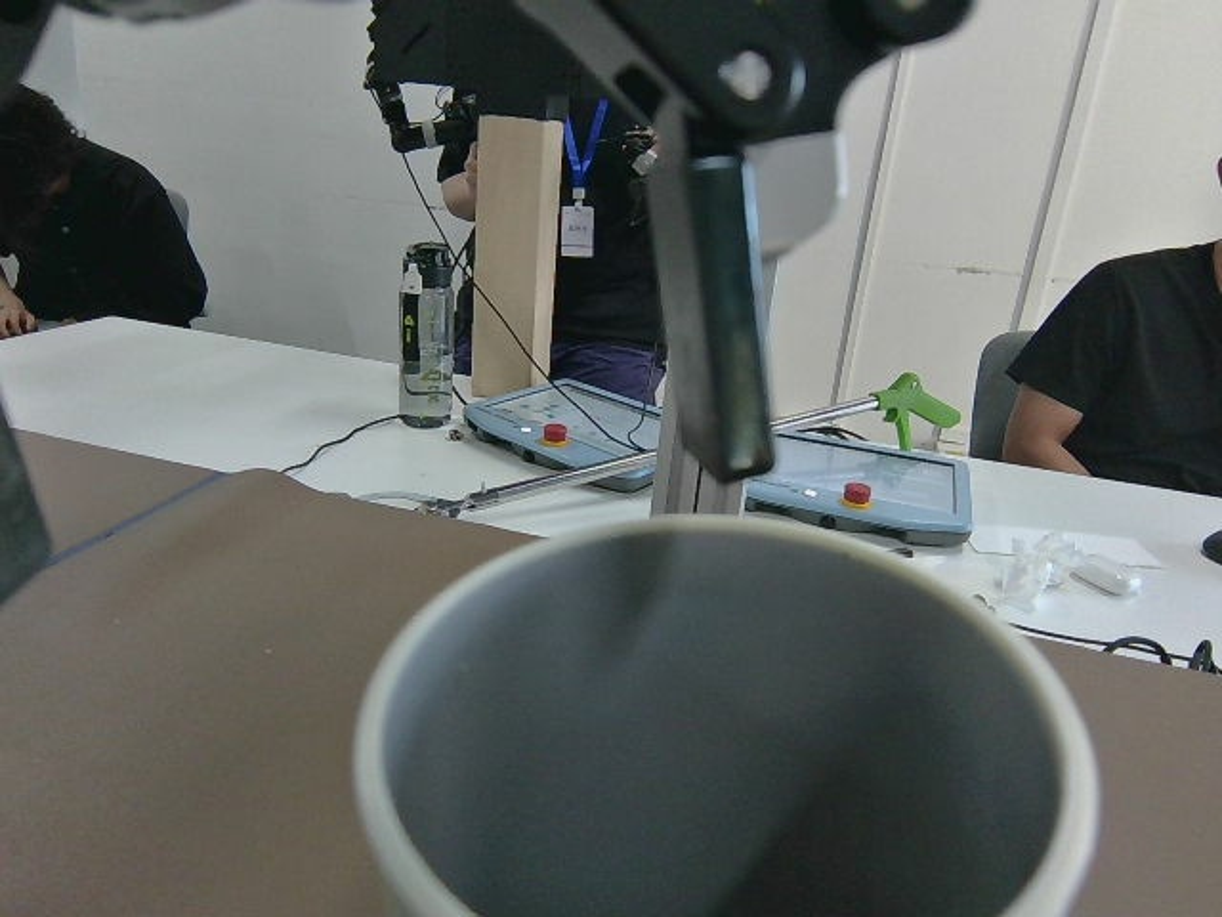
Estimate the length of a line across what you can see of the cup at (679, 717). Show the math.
Actual size ≈ 8.4 cm
Edges: (359, 717), (1079, 717)
Size in the image = 1079 - 359 = 720 px
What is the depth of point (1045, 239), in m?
2.255
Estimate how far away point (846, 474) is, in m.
1.065
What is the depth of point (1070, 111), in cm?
215.2
